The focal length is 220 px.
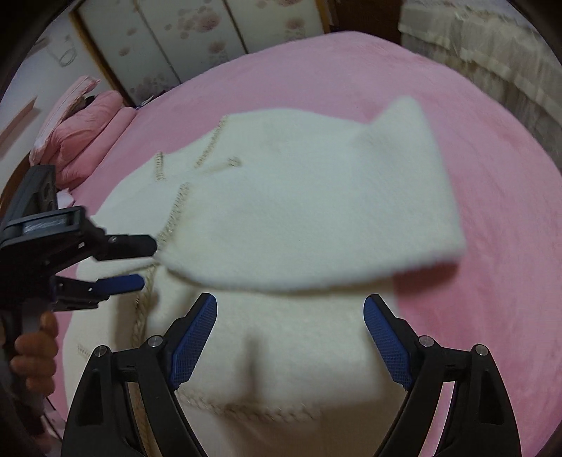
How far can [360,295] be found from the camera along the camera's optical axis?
5.67 inches

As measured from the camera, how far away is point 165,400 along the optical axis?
41mm

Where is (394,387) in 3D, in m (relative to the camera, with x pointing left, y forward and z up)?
(-0.074, 0.103, -0.101)

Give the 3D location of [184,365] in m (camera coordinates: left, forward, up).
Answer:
(0.039, 0.067, -0.051)

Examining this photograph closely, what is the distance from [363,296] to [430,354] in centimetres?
8.5

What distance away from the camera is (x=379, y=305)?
95 mm

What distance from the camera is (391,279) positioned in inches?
5.73

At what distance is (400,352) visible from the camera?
6.7cm

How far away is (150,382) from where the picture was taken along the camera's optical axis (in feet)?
0.15

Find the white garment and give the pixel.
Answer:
(299, 211)

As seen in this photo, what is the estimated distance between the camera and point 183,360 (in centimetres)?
6.7

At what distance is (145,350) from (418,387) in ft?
0.32

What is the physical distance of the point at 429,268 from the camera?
0.14 metres
